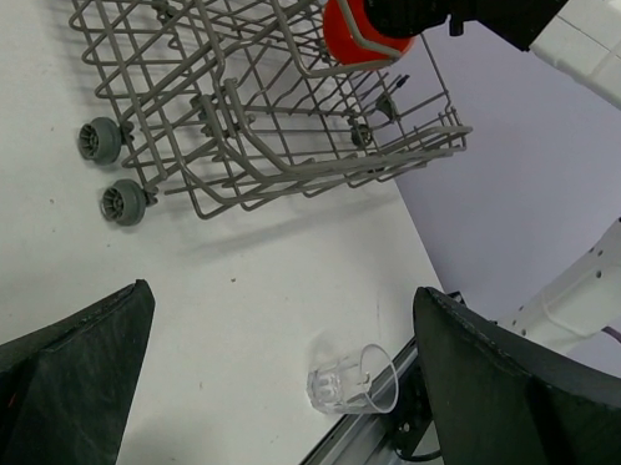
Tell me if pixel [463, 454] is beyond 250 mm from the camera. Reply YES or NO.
NO.
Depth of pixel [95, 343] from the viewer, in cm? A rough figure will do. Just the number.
11
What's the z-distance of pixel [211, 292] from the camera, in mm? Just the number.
426
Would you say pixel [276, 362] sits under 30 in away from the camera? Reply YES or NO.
YES.
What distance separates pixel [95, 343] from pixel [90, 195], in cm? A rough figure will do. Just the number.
29
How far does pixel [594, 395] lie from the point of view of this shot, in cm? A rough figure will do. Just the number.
7
